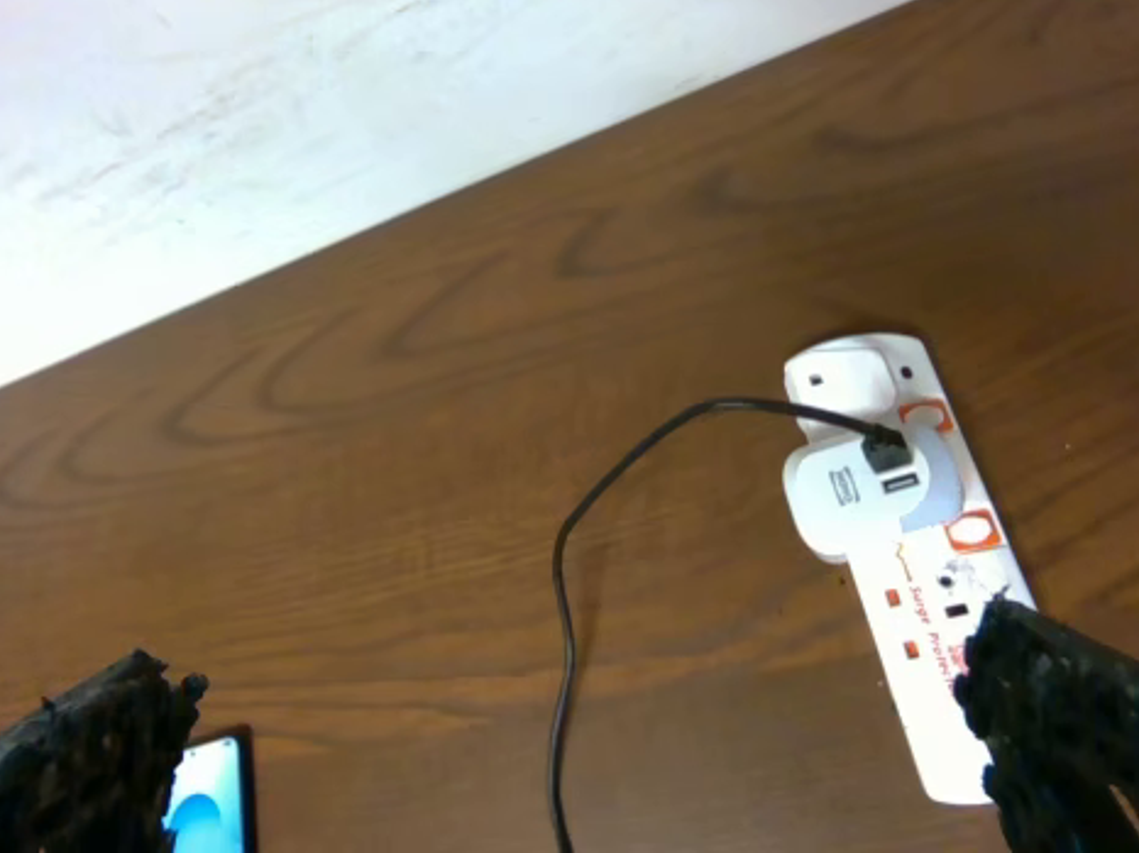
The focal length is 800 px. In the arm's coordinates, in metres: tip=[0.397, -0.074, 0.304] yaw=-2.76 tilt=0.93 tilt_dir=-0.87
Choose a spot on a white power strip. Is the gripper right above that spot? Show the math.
White power strip: at (903, 521)
Where the gripper would land: (807, 756)
Error right in the image ≈ 0.055 m
Error up in the image ≈ 0.088 m
Image right, in the arm's axes = (cos(yaw), sin(yaw)) = (cos(-2.76), sin(-2.76)) = (-0.928, -0.372)
Image up, in the arm's axes = (-sin(yaw), cos(yaw)) = (0.372, -0.928)
Move = error right × image right + error up × image up = 0.055 × (-0.928, -0.372) + 0.088 × (0.372, -0.928) = (-0.018, -0.102) m
Goal = tip + move = (0.397, -0.074) + (-0.018, -0.102) = (0.379, -0.176) m
Distance to move = √((-0.018)² + (-0.102)²) = 0.104 m
Lined up (within 0.02 m)? 0.104 ≥ 0.02, so no
